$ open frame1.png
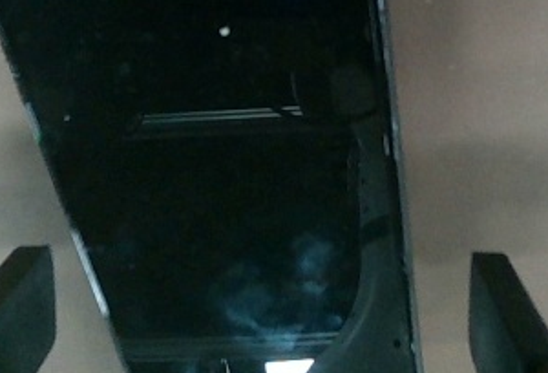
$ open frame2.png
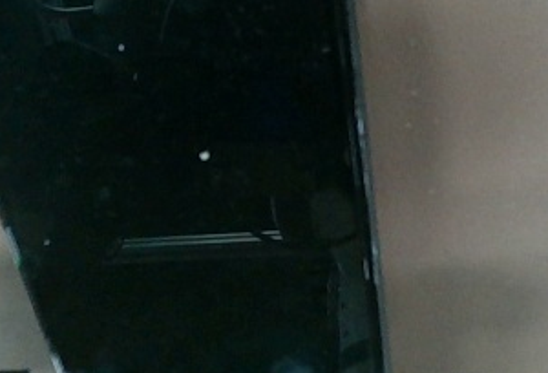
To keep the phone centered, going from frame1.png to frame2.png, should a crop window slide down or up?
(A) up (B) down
(B) down
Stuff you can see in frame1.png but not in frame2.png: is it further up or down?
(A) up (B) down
(B) down
